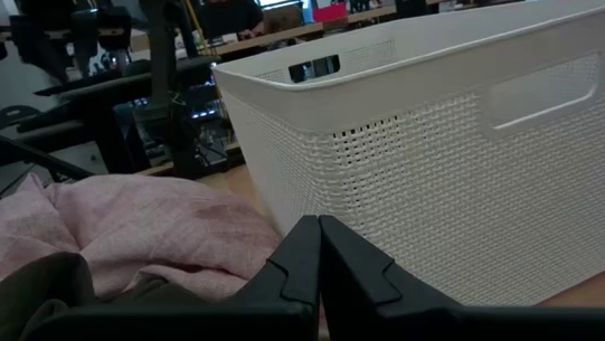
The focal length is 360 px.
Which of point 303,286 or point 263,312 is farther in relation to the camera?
point 303,286

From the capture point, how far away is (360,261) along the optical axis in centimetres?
7.5

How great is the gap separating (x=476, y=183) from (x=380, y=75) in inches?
3.73

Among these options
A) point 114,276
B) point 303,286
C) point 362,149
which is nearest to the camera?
point 303,286

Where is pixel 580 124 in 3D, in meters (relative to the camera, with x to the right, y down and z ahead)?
(0.171, -0.028, 0.229)

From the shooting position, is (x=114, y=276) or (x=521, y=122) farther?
(x=114, y=276)

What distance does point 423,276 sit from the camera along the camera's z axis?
22.5 cm

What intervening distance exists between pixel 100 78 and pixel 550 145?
1128mm

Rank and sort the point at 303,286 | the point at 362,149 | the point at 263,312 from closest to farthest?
1. the point at 263,312
2. the point at 303,286
3. the point at 362,149

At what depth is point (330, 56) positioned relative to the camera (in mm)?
518

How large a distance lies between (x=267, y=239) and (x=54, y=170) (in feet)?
1.753

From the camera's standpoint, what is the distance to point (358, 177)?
188mm

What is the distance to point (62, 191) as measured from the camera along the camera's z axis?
426 mm

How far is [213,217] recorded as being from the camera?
36.1 centimetres

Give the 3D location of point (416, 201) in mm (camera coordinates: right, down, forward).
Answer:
(63, 17, 205)

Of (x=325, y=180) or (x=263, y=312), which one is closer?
(x=263, y=312)

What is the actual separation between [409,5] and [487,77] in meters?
1.042

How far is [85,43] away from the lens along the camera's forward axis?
0.451m

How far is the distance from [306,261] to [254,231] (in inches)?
11.89

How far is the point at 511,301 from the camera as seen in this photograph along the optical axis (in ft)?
0.871

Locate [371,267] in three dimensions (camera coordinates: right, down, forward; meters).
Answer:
(0.013, 0.019, 0.072)

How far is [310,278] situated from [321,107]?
12.2 cm

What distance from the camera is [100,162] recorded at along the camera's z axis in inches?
41.16
